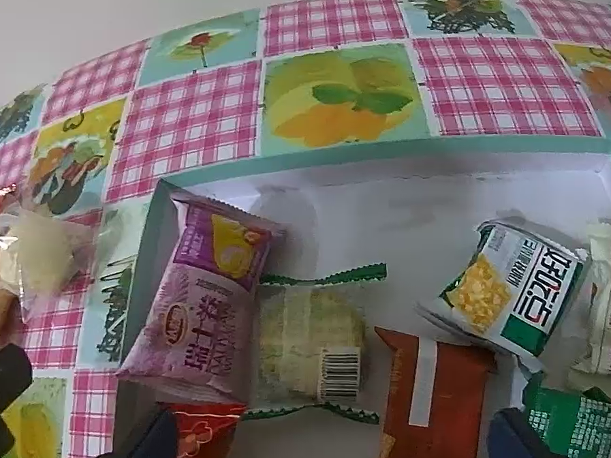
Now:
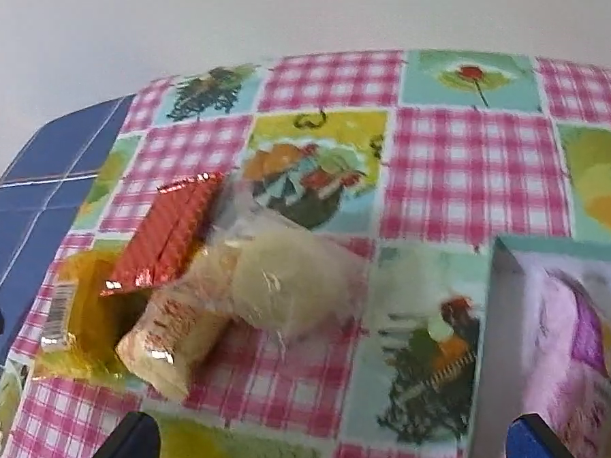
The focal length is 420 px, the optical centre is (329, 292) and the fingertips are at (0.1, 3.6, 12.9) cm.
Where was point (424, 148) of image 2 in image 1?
[147, 120]
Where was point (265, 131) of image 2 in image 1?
[44, 140]
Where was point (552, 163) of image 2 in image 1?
[251, 99]
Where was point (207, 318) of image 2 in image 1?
out of view
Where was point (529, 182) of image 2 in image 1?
[224, 123]
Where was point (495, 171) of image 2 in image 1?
[198, 122]
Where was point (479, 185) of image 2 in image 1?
[182, 139]
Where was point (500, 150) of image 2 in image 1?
[206, 102]
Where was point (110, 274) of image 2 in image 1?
out of view
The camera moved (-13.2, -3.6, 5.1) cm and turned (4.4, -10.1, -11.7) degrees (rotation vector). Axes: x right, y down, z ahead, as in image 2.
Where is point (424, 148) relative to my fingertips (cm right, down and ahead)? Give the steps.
Match in image 1: (147, 120)
Lens distortion: too large to triangulate
Depth by eye: about 27.9 cm
Right of the camera: about 6.7 cm
Down from the camera: about -10.2 cm
Offset = (right, down, depth) - fingertips = (6.7, -10.2, 27.9) - (0.1, 3.6, 12.9) = (6.6, -13.8, 15.0) cm
If I closed now, would that point be between the fingertips? no
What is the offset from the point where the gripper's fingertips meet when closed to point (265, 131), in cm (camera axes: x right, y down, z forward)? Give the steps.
Match in image 1: (44, 140)
Lens distortion: too large to triangulate
Depth by eye: about 32.6 cm
Right of the camera: about -5.3 cm
Down from the camera: about -13.3 cm
Offset = (right, down, depth) - fingertips = (-5.3, -13.3, 32.6) - (0.1, 3.6, 12.9) = (-5.4, -16.9, 19.7) cm
If I closed now, would that point be between the fingertips? no
